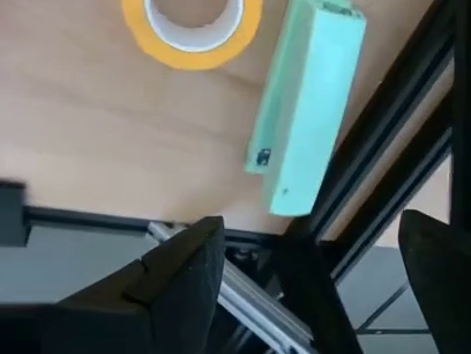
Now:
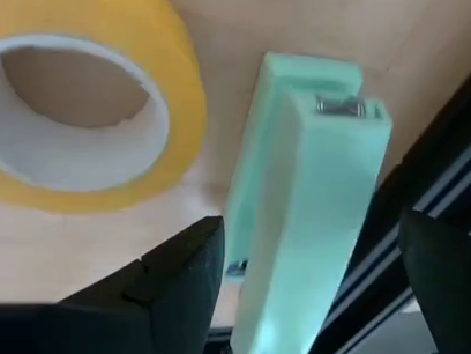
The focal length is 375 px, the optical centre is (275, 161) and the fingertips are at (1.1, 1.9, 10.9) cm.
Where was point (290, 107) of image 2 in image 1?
[307, 8]
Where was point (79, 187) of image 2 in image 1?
[187, 47]
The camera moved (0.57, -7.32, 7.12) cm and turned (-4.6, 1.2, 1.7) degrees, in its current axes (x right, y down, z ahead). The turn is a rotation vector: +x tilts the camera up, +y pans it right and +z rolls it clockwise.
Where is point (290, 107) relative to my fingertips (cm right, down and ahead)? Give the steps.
In image 1: (307, 8)
Lens distortion: small
With the camera's turn undone = (307, 8) rotated by (4.6, -1.2, -1.7) degrees = (295, -29)
Parallax in y = -29 - 107 = -136 px
Pixels from centre = -29 - 161 = -190 px
Depth = (focal length * move down - pixels from centre * move ahead) / parallax = (375 * (-7.32) - (-190) * 7.12) / (-136) = (-2745 - (-1352.8)) / (-136) = -1392.2 / (-136) = 10.2 cm
Right of the camera = (x - centre x) * depth / focal length = (290 - 275) * 10.2 / 375 = 0.4 cm
Down from the camera = (y - centre y) * depth / focal length = (107 - 161) * 10.2 / 375 = -1.5 cm
From the fingertips = (right, down, depth) - fingertips = (0.4, -1.5, 10.2) - (1.1, 1.9, 10.9) = (-0.7, -3.4, -0.7) cm
Between the fingers? no
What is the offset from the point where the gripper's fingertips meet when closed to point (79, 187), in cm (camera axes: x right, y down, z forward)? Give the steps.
In image 1: (187, 47)
Lens distortion: small
With the camera's turn undone = (187, 47) rotated by (4.6, -1.2, -1.7) degrees = (172, 15)
Parallax in y = 15 - 187 = -172 px
Pixels from centre = 15 - 161 = -146 px
Depth = (focal length * move down - pixels from centre * move ahead) / parallax = (375 * (-7.32) - (-146) * 7.12) / (-172) = (-2745 - (-1039.52)) / (-172) = -1705.48 / (-172) = 9.9 cm
Right of the camera = (x - centre x) * depth / focal length = (79 - 275) * 9.9 / 375 = -5.2 cm
Down from the camera = (y - centre y) * depth / focal length = (187 - 161) * 9.9 / 375 = 0.7 cm
From the fingertips = (right, down, depth) - fingertips = (-5.2, 0.7, 9.9) - (1.1, 1.9, 10.9) = (-6.3, -1.2, -1.0) cm
Between the fingers? no
